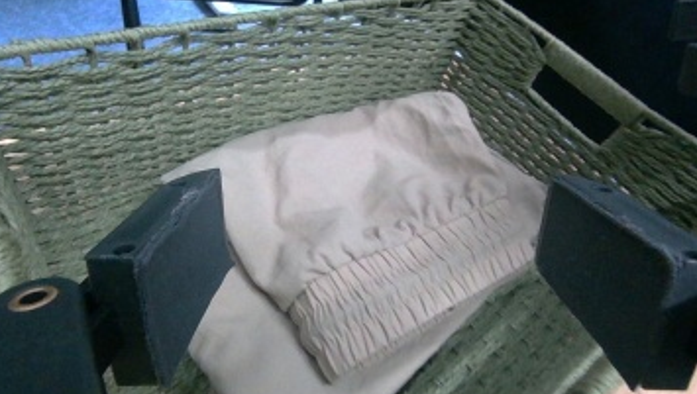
Of the basket wall at 222,75 and the point at 73,110, the lower depth value goes to the point at 73,110.
Along the camera's viewing axis, the point at 118,369 is 0.071 metres out.
The point at 118,369 lies at a distance from the garment at 370,175 of about 0.267 metres.
Of the garment at 370,175 and the point at 230,353, the more distant from the viewpoint is the garment at 370,175.
In this image, the depth of the point at 584,0 is roughly 1.061 metres.
